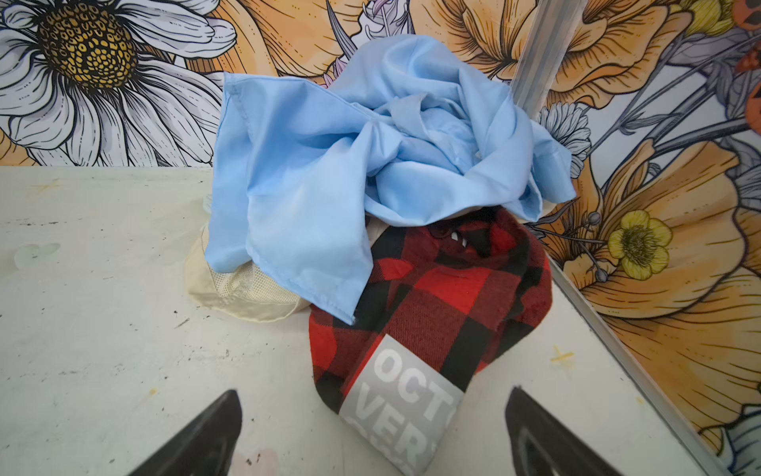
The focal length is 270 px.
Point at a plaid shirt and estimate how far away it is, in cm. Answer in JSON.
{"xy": [458, 293], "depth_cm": 16.0}
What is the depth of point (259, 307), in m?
0.194
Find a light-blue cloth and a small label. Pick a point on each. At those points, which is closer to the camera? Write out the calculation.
Light-blue cloth: pixel (410, 144), depth ≈ 18.6 cm
Small label: pixel (400, 405), depth ≈ 14.1 cm
Compare the depths: 14.1 < 18.6
Closer to the camera: small label
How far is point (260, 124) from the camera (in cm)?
20.7
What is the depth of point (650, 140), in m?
0.261
